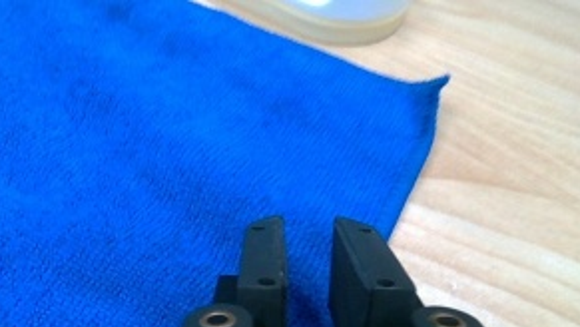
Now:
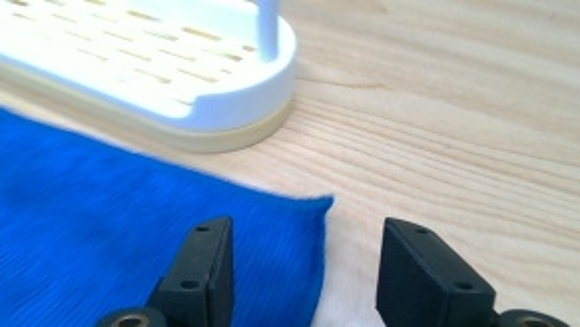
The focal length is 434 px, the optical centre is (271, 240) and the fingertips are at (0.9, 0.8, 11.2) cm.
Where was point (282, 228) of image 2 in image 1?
[397, 102]
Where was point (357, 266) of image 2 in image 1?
[458, 141]
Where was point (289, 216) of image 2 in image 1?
[404, 95]
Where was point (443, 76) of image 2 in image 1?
[537, 15]
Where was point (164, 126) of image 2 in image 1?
[299, 13]
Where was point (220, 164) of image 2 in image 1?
[342, 52]
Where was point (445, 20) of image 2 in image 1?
out of view
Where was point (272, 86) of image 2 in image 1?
out of view
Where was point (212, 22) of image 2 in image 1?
out of view
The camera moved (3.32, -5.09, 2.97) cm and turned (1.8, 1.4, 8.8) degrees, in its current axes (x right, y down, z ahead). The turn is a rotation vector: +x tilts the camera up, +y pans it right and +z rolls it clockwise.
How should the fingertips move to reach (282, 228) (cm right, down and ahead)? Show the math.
Match in image 1: (397, 102)
Lens distortion: small
Corrected for the turn = (397, 102) rotated by (-1.8, -1.4, -8.8) degrees = (363, 101)
Parallax in y = 101 - 228 = -127 px
Pixels from centre = 101 - 240 = -139 px
Depth = (focal length * move down - pixels from centre * move ahead) / parallax = (434 * (-5.09) - (-139) * 2.97) / (-127) = (-2209.06 - (-412.83)) / (-127) = -1796.23 / (-127) = 14.1 cm
Right of the camera = (x - centre x) * depth / focal length = (282 - 271) * 14.1 / 434 = 0.4 cm
Down from the camera = (y - centre y) * depth / focal length = (228 - 240) * 14.1 / 434 = -0.4 cm
From the fingertips = (right, down, depth) - fingertips = (0.4, -0.4, 14.1) - (0.9, 0.8, 11.2) = (-0.5, -1.2, 2.9) cm
Between the fingers? no
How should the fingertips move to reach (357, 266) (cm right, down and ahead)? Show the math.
Match in image 1: (458, 141)
Lens distortion: small
Corrected for the turn = (458, 141) rotated by (-1.8, -1.4, -8.8) degrees = (428, 130)
Parallax in y = 130 - 266 = -136 px
Pixels from centre = 130 - 240 = -110 px
Depth = (focal length * move down - pixels from centre * move ahead) / parallax = (434 * (-5.09) - (-110) * 2.97) / (-136) = (-2209.06 - (-326.7)) / (-136) = -1882.36 / (-136) = 13.8 cm
Right of the camera = (x - centre x) * depth / focal length = (357 - 271) * 13.8 / 434 = 2.7 cm
Down from the camera = (y - centre y) * depth / focal length = (266 - 240) * 13.8 / 434 = 0.8 cm
From the fingertips = (right, down, depth) - fingertips = (2.7, 0.8, 13.8) - (0.9, 0.8, 11.2) = (1.8, 0.0, 2.6) cm
Between the fingers? no
